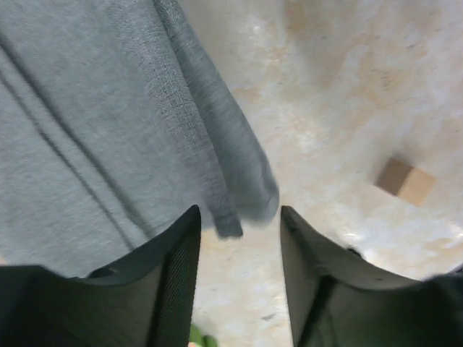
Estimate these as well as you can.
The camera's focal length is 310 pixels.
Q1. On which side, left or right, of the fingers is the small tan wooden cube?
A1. right

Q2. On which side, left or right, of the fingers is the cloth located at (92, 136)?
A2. left

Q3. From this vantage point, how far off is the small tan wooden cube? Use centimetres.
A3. approximately 22.2 cm

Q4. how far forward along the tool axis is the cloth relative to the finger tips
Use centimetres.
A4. approximately 5.3 cm

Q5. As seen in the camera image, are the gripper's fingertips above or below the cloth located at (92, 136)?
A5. below

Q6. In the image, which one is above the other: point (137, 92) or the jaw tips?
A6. point (137, 92)

